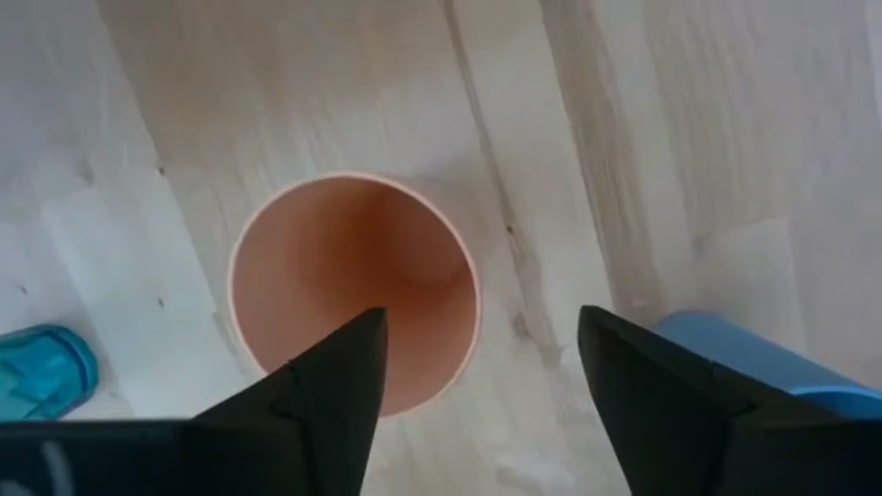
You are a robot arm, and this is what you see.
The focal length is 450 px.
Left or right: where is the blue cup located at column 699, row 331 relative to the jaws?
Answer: Right.
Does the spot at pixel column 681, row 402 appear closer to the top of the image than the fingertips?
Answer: No.
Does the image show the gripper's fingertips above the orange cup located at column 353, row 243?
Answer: No.
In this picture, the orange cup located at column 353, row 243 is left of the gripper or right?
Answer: Left.
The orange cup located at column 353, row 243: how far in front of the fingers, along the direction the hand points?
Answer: Roughly 0.106 m.
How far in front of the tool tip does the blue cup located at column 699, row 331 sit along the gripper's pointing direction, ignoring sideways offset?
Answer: Roughly 0.095 m.
